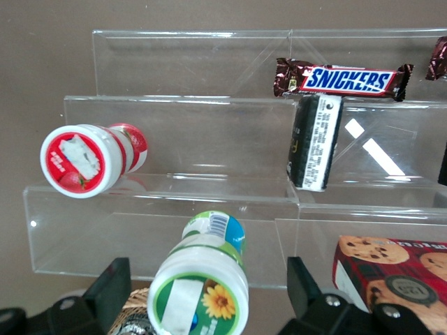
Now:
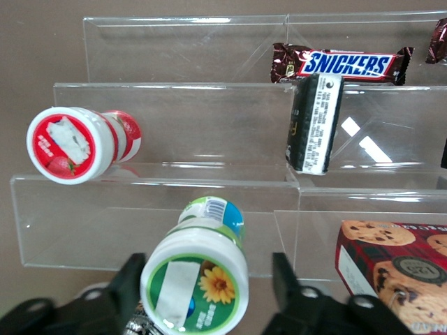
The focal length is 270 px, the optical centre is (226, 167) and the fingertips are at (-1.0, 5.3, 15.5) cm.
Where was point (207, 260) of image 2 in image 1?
[209, 279]
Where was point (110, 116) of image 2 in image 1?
[117, 131]
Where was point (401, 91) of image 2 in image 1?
[400, 109]
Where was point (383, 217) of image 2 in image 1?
[379, 231]
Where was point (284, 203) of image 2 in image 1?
[284, 216]
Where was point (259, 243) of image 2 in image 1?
[260, 256]
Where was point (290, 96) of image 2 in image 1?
[292, 112]
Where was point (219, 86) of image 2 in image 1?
[223, 101]
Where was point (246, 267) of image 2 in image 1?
[246, 284]
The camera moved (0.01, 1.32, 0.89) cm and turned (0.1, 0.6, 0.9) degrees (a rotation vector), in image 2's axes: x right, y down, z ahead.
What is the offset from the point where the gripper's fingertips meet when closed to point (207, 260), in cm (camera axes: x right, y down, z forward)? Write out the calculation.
Same point in image 1: (209, 279)
Lens distortion: small
With the camera's turn undone = (209, 279) rotated by (-0.1, -0.6, -0.9) degrees = (208, 280)
Disparity in y = 280 - 260 = 20 px
Pixels from centre = 280 - 167 = 113 px
Depth = (focal length × move down - pixels from centre × move ahead) / disparity = (270 × 1.32 - 113 × 0.89) / 20 = (356.4 - 100.57) / 20 = 255.83 / 20 = 12.8 cm
Right of the camera = (x - centre x) × depth / focal length = (207 - 226) × 12.8 / 270 = -0.9 cm
Down from the camera = (y - centre y) × depth / focal length = (260 - 167) × 12.8 / 270 = 4.4 cm
From the fingertips = (right, down, depth) - fingertips = (-0.9, 4.4, 12.8) - (-1.0, 5.3, 15.5) = (0.1, -0.9, -2.7) cm
Between the fingers? maybe
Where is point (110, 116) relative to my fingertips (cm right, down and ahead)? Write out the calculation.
Same point in image 1: (117, 131)
Lens distortion: small
With the camera's turn undone = (117, 131) rotated by (-0.1, -0.6, -0.9) degrees = (113, 133)
Disparity in y = 133 - 116 = 17 px
Pixels from centre = 133 - 167 = -34 px
Depth = (focal length × move down - pixels from centre × move ahead) / disparity = (270 × 1.32 - (-34) × 0.89) / 17 = (356.4 - (-30.26)) / 17 = 386.66 / 17 = 22.7 cm
Right of the camera = (x - centre x) × depth / focal length = (110 - 226) × 22.7 / 270 = -9.8 cm
Down from the camera = (y - centre y) × depth / focal length = (116 - 167) × 22.7 / 270 = -4.3 cm
From the fingertips = (right, down, depth) - fingertips = (-9.8, -4.3, 22.7) - (-1.0, 5.3, 15.5) = (-8.8, -9.6, 7.2) cm
Between the fingers? no
